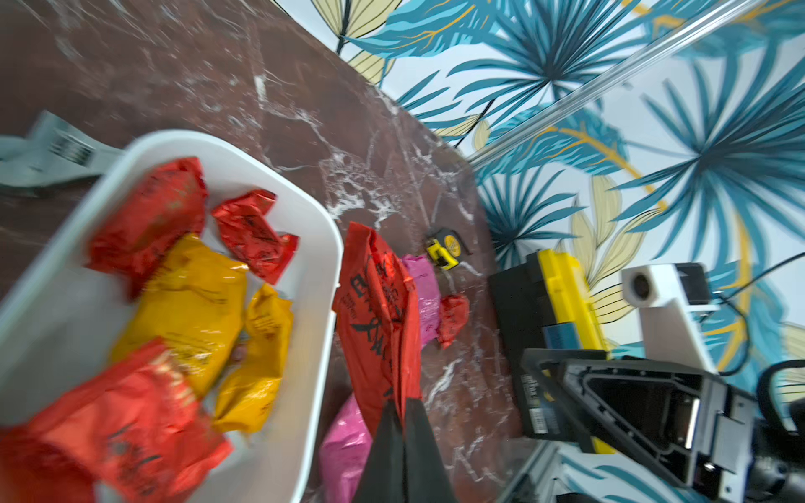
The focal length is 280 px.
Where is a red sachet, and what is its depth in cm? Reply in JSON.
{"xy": [266, 250], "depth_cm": 25.8}
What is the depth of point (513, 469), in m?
0.513
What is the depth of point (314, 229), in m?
0.279
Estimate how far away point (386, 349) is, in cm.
9.2
